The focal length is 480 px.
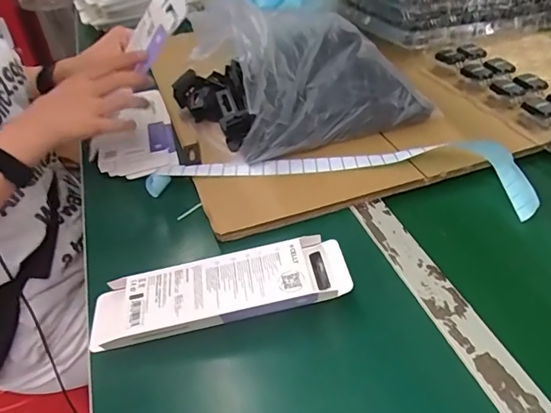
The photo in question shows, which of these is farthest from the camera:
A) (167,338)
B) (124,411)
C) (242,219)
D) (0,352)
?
(0,352)

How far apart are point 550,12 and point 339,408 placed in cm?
87.1

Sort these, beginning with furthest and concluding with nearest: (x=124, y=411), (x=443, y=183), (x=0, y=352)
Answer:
(x=0, y=352) > (x=443, y=183) > (x=124, y=411)

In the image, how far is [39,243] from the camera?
638 millimetres

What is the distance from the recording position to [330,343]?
1.355 ft

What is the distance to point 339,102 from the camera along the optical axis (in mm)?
610

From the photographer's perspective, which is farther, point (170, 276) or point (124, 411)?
point (170, 276)

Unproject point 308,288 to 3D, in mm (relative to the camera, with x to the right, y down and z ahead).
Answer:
(29, 72, 419)

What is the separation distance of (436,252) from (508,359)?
16.5cm

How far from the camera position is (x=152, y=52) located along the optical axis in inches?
22.30

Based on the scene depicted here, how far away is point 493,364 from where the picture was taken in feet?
1.30

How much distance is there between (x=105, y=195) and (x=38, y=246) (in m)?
0.11

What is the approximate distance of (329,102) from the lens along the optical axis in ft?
2.00

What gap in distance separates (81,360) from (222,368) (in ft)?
1.33

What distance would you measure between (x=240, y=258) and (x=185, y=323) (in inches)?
3.16

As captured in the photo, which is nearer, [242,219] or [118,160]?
[242,219]

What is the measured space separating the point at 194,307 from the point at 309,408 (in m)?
0.13

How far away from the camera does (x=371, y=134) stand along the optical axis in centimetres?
65.3

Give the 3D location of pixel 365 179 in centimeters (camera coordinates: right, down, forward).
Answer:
(10.9, -3.2, 57.6)

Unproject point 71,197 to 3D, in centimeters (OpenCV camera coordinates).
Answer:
(-30.1, -1.3, 71.4)

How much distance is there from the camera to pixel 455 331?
0.42 meters

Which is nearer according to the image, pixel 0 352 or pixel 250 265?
pixel 250 265

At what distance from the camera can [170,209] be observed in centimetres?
59.6
